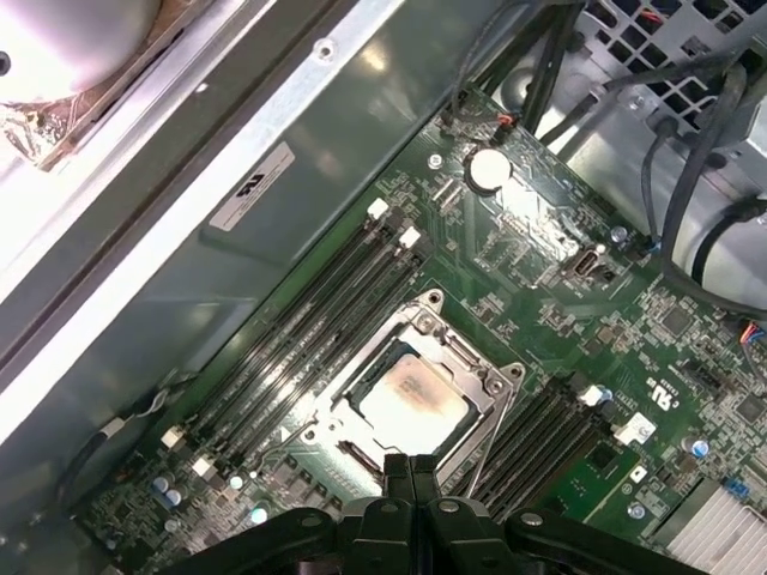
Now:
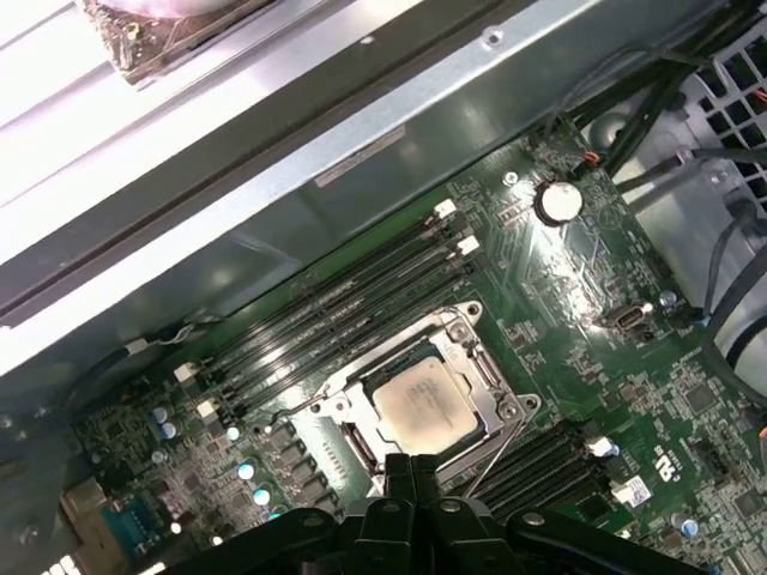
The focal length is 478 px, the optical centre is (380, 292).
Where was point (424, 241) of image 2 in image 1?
[369, 245]
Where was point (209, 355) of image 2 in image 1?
[192, 413]
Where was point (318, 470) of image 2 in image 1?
[329, 494]
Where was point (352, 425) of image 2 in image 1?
[349, 442]
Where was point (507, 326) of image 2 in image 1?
[472, 304]
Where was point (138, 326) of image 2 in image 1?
[109, 406]
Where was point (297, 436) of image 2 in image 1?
[300, 467]
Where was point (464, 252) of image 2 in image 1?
[408, 245]
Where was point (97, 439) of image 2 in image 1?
[108, 525]
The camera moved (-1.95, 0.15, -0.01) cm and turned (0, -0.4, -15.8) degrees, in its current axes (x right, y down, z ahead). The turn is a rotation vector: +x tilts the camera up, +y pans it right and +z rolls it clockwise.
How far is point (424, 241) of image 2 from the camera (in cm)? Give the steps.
Match in image 1: (369, 245)
Lens distortion: small
Without the rotation = (369, 245) rotated by (0, 0.4, 15.8) degrees = (386, 244)
Disparity in x = 386 - 424 = -38 px
Pixels from centre = 386 - 380 = 6 px
Depth = (focal length * move right - pixels from centre * move ahead) / disparity = (478 * (-1.95) - 6 * (-0.01)) / (-38) = (-932.1 - (-0.06)) / (-38) = -932.04 / (-38) = 24.5 cm
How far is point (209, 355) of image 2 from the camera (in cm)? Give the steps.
Match in image 1: (192, 413)
Lens distortion: small
Without the rotation = (192, 413) rotated by (0, 0.4, 15.8) degrees = (170, 358)
Disparity in x = 170 - 209 = -39 px
Pixels from centre = 170 - 380 = -210 px
Depth = (focal length * move right - pixels from centre * move ahead) / disparity = (478 * (-1.95) - (-210) * (-0.01)) / (-39) = (-932.1 - 2.1) / (-39) = -934.2 / (-39) = 24.0 cm
